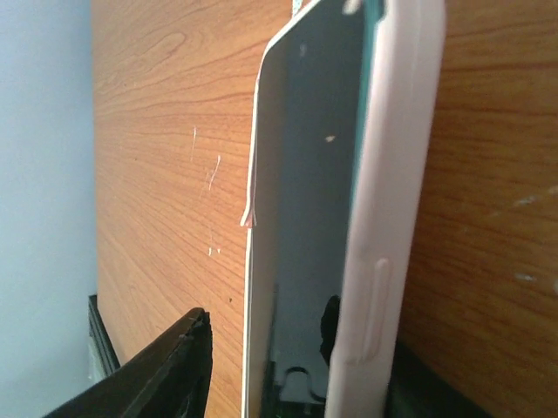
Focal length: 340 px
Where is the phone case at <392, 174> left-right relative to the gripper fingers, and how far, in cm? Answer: 1.6 to the right
